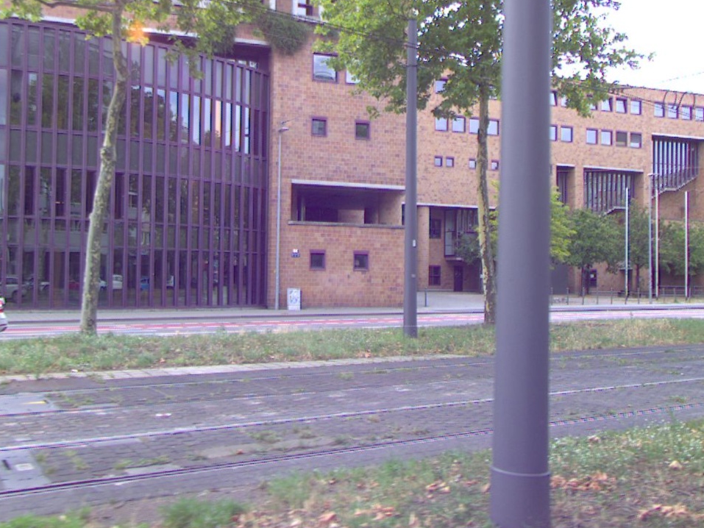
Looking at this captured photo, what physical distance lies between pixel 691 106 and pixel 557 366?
78131 millimetres

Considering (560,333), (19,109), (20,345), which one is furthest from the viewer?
(19,109)

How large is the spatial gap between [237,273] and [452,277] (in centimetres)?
4034

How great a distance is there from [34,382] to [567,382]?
7572 mm

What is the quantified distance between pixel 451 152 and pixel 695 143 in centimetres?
3028

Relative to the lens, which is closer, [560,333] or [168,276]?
[560,333]

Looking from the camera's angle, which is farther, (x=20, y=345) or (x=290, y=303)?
(x=290, y=303)

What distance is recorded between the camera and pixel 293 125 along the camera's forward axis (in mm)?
36665

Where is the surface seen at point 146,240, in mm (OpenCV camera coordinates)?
(-9193, -1038, 31817)

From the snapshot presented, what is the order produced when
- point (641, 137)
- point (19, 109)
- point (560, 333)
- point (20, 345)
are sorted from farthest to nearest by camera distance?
point (641, 137), point (19, 109), point (560, 333), point (20, 345)

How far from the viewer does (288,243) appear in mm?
36547

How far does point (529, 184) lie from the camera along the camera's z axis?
13.2ft

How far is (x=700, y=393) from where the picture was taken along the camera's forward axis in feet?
33.1

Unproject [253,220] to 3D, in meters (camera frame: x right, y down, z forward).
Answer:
(-5.01, -2.09, 36.26)

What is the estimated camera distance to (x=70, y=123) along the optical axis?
98.9 feet

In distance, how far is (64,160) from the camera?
29.9 meters

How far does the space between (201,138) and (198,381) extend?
2501 centimetres

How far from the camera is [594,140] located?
243 feet

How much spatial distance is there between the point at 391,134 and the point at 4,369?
98.8ft

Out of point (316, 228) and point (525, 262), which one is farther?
point (316, 228)

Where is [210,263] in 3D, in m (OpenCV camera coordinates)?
(-6.77, -0.03, 34.08)

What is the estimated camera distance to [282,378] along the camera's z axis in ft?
34.7

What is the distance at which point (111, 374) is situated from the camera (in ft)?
34.9
